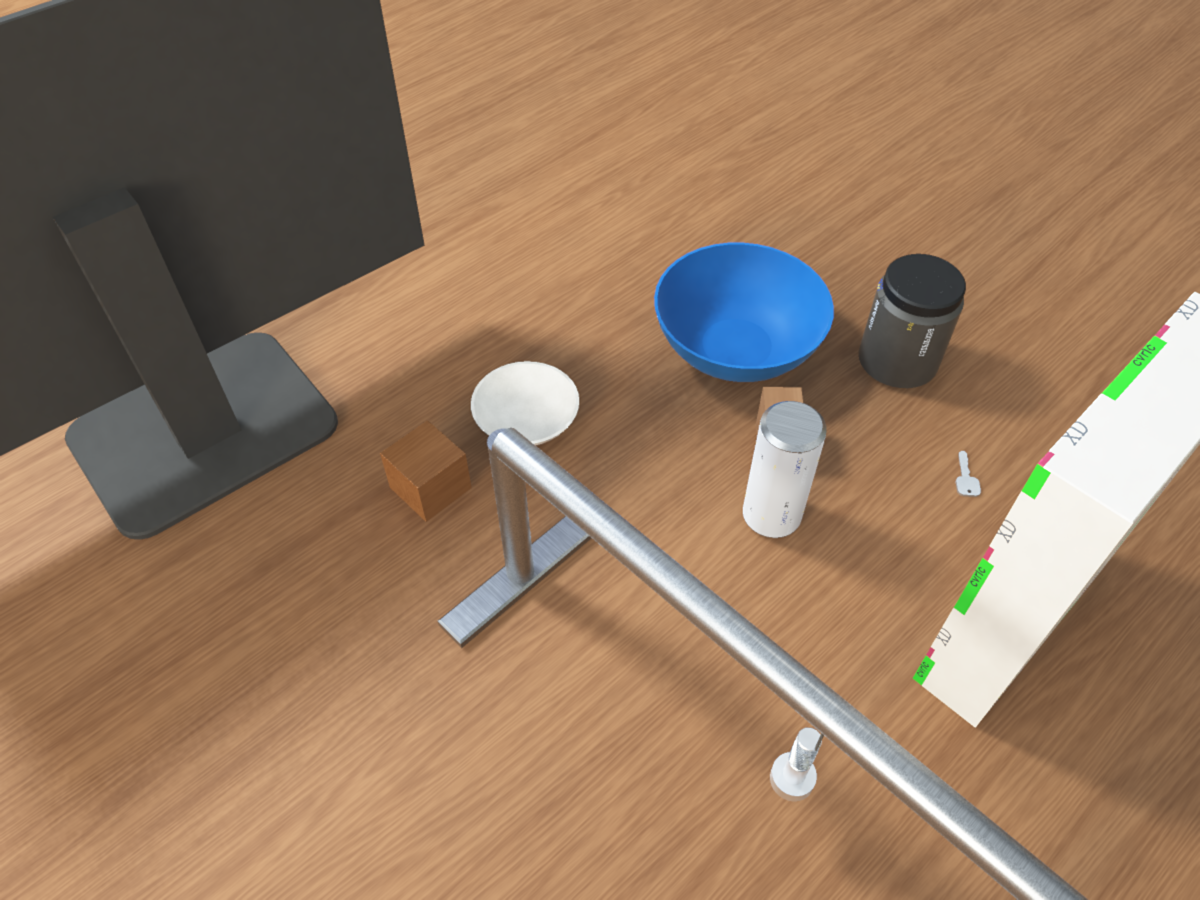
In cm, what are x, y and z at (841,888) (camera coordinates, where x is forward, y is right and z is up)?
(71.6, 17.3, -31.4)

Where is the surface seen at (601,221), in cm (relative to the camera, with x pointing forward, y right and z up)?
(115.7, 0.2, 26.4)

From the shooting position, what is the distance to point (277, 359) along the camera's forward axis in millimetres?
1013

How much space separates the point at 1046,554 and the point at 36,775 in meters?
0.745

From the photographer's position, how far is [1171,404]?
0.606 metres

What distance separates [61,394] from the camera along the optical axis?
0.836m

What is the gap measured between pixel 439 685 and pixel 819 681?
34.2cm

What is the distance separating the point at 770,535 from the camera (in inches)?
34.95

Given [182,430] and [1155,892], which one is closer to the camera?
[1155,892]

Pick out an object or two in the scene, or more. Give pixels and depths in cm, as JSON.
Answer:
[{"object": "bolt", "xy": [796, 767], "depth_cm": 66.2}, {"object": "key", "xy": [966, 480], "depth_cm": 93.0}]

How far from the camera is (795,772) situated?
667 mm

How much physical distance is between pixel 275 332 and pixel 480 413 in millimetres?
258

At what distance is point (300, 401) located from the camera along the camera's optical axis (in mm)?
979

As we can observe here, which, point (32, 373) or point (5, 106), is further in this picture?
point (32, 373)

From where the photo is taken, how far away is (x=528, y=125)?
1269mm

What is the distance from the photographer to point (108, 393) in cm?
86.5

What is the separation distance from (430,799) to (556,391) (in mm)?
404

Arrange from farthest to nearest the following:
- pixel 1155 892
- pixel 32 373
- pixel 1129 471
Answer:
pixel 32 373 → pixel 1155 892 → pixel 1129 471
